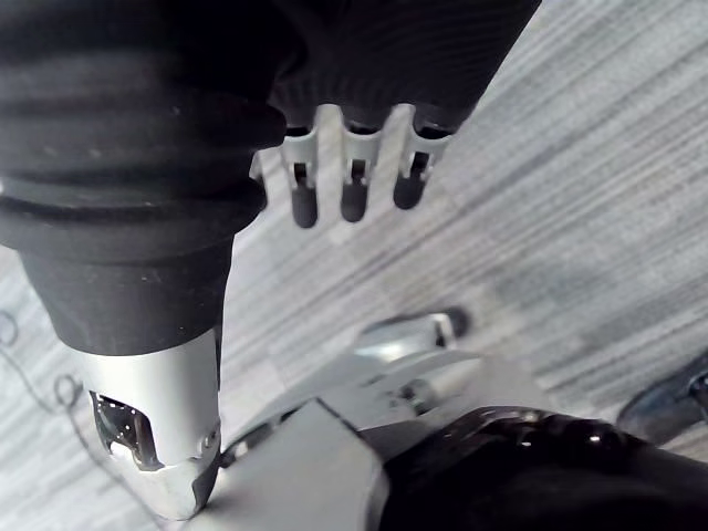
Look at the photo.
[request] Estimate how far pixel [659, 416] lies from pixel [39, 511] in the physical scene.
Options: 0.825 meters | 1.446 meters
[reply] 1.446 meters
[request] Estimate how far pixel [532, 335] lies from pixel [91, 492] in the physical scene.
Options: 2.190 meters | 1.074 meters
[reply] 1.074 meters
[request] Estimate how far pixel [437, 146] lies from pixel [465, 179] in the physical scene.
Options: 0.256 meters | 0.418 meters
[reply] 0.418 meters
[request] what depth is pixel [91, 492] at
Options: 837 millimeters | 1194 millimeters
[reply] 837 millimeters
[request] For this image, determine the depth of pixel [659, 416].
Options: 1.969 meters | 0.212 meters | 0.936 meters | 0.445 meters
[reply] 0.445 meters
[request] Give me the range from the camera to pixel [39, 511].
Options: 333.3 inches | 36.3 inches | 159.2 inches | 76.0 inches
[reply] 36.3 inches
